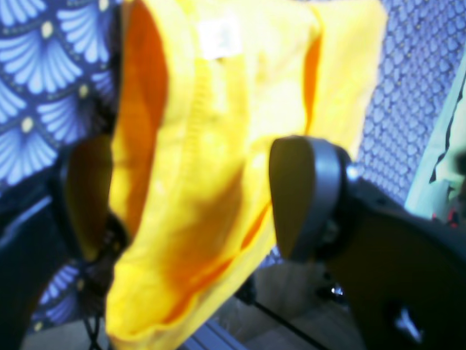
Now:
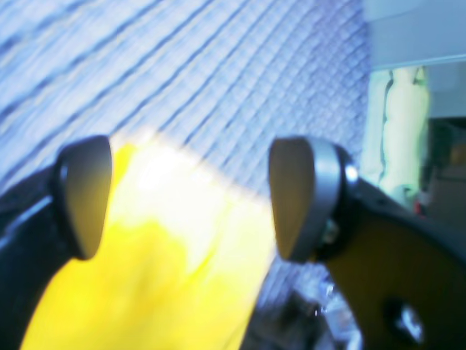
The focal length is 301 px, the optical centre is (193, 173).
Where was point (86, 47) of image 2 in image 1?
out of view
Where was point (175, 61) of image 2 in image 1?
out of view
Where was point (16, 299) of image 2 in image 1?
on the gripper
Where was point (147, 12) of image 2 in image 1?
out of view
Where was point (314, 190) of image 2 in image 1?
on the gripper
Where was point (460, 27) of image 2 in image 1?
out of view
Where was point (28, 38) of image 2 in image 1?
out of view
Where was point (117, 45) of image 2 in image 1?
out of view
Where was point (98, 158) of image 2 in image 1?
on the gripper
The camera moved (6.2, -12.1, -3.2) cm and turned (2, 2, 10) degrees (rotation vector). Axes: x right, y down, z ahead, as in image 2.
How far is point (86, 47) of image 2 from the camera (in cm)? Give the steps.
Match in image 1: out of view, so can't triangulate
Estimated depth ≈ 19.9 cm
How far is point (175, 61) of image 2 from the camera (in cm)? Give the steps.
Match in image 1: out of view, so can't triangulate
Estimated depth ≈ 25.5 cm
